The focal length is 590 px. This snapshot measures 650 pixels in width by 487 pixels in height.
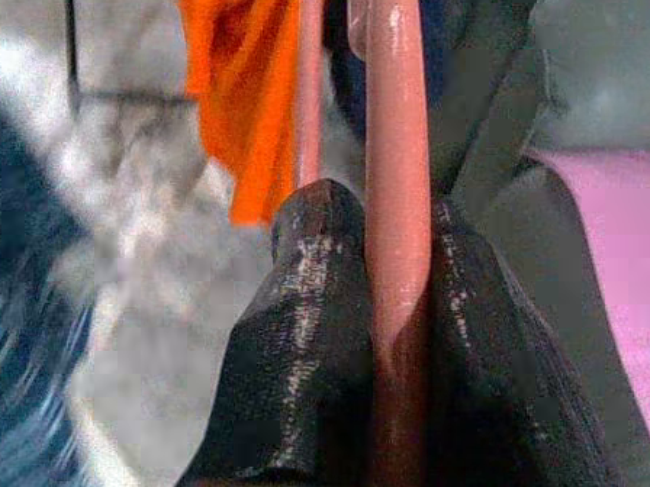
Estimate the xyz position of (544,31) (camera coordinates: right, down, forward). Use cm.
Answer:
(28.6, -27.6, 73.5)

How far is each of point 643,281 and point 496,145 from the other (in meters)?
0.314

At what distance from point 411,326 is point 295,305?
0.047 feet

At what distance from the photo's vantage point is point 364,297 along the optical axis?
67 mm

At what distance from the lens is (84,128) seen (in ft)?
3.643

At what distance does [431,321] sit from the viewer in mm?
68

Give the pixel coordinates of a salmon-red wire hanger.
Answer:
(398, 225)

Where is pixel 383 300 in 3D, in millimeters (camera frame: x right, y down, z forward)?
(7, 6, 68)

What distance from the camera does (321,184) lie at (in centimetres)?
8.6

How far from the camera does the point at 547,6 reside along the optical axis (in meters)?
0.746

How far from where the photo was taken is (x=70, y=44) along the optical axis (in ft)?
3.529

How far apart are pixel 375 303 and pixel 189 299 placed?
0.898m

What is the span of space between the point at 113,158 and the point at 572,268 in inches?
32.25

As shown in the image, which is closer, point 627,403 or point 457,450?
point 457,450

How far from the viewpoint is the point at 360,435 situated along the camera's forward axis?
0.205ft

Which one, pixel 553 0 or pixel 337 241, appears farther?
pixel 553 0

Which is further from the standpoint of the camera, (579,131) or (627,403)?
(579,131)

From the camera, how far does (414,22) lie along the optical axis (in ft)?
0.273
